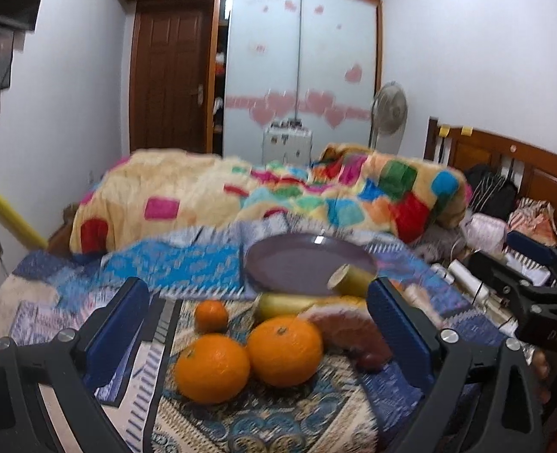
The range from the camera to the surface at x=66, y=251 is 0.56 metres.
The surface at x=78, y=119 is at a depth of 1.40 metres.
As far as I can tell, the surface at x=173, y=260 is 0.38 metres from the camera.
The surface at x=336, y=83 lies at roughly 2.05 metres from the camera.
